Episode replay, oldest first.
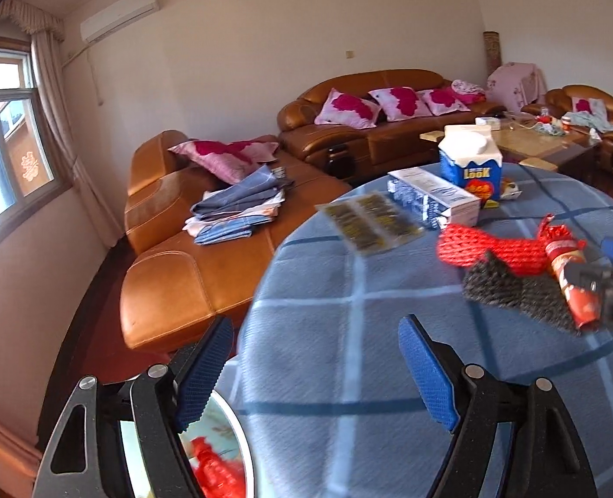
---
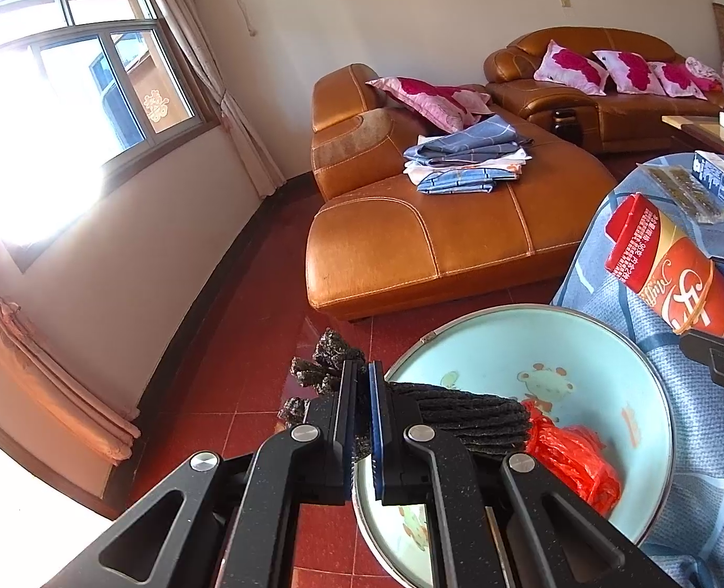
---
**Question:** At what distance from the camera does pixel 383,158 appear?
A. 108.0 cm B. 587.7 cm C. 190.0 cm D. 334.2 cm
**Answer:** A

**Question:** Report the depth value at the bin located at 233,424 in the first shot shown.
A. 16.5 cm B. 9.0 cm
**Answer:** A

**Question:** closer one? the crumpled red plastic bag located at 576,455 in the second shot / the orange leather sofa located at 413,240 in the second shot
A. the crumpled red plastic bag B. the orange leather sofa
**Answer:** A

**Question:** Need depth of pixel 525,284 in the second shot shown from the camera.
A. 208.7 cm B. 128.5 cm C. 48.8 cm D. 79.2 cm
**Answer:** D

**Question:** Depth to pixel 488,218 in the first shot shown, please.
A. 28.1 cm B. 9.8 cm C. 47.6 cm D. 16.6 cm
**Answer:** A

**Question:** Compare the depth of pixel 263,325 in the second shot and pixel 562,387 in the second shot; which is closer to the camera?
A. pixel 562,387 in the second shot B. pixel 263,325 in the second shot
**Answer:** A

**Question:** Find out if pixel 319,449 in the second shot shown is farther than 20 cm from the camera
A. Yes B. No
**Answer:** B

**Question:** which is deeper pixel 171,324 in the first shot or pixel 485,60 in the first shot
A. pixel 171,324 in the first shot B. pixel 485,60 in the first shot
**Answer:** B

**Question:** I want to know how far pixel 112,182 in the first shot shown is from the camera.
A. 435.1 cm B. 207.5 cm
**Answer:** B

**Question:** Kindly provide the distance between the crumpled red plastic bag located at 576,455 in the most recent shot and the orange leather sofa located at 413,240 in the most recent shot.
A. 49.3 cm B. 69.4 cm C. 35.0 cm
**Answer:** B

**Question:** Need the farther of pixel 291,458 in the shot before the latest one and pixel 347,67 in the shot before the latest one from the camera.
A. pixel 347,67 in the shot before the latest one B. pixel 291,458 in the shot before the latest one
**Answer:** A

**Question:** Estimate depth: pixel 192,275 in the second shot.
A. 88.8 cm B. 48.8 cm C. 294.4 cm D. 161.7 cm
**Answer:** D

